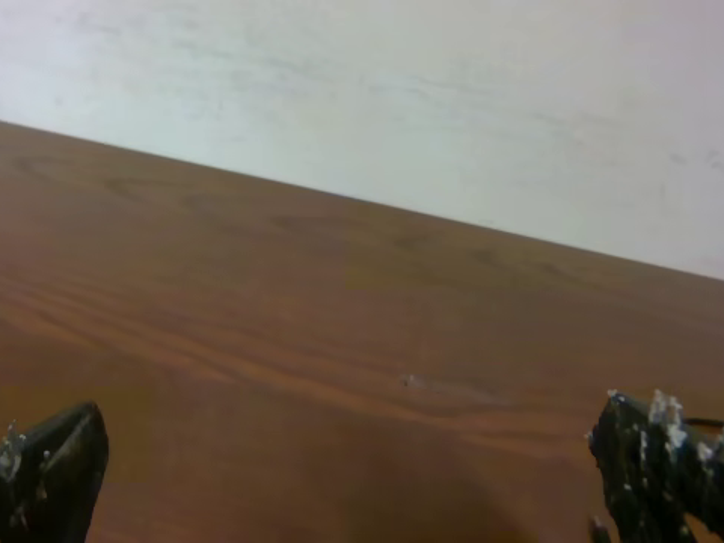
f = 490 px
Query: So is the surface at (269, 227) further from the camera than 70 cm, would you say? Write 1 for yes and 0 for no.
Result: 0
Query: Distance from camera to the surface at (306, 331): does it exceed 80 cm? Write 1 for yes and 0 for no.
Result: 0
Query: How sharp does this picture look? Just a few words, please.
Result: Rather soft and slightly blurry
Query: Which is the more distant of the surface at (700, 127) and the surface at (80, 401)?
Result: surface at (700, 127)
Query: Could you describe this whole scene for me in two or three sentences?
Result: A brown surface with wood grain fills most of the view, meeting a pale, faintly marked whitish area along a slanting edge at the top. Two dark gripper fingers with whitish flecks poke in at the lower left and lower right corners. No separate object is clearly being held between them.
Query: Compute the depth of the pale wall at pixel (466, 106) in camera coordinates. (Unit: cm) No need to be exact. Digits only.
Result: 55
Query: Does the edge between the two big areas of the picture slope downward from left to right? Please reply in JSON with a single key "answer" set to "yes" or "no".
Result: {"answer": "yes"}
